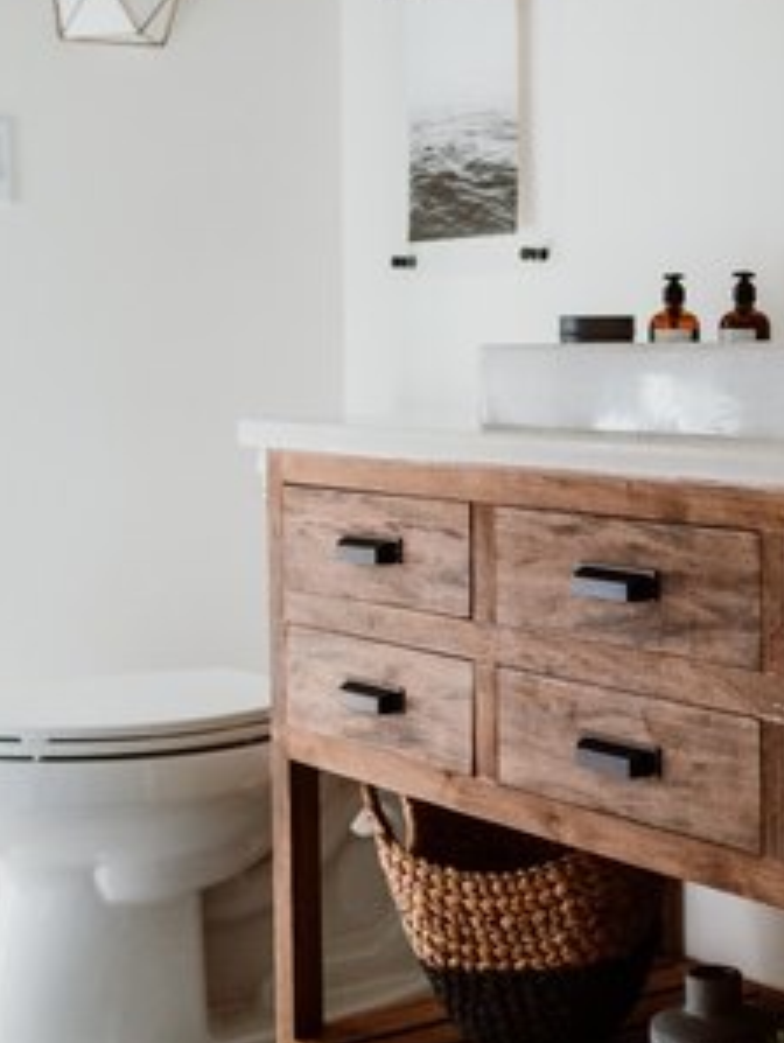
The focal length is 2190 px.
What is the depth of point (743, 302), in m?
2.248
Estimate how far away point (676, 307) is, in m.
2.297
